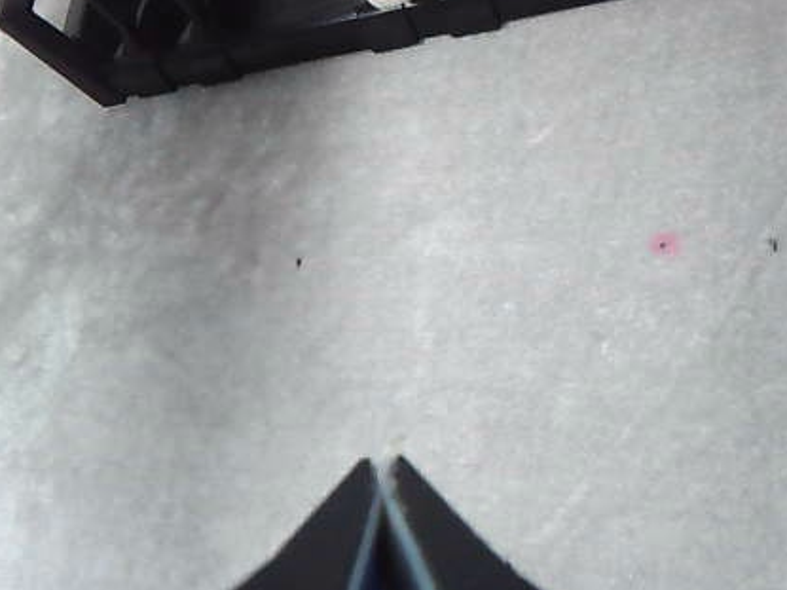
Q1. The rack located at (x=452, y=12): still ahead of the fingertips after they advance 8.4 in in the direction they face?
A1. Yep.

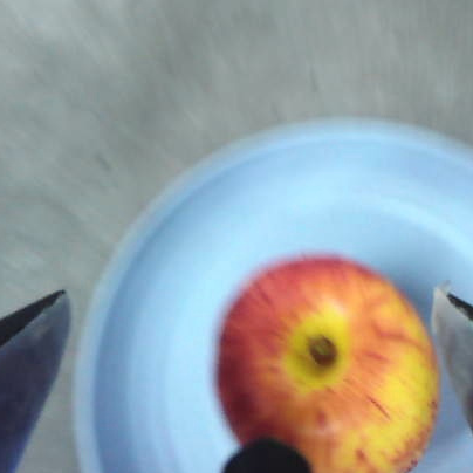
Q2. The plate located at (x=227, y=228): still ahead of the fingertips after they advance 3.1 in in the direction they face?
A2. Yep.

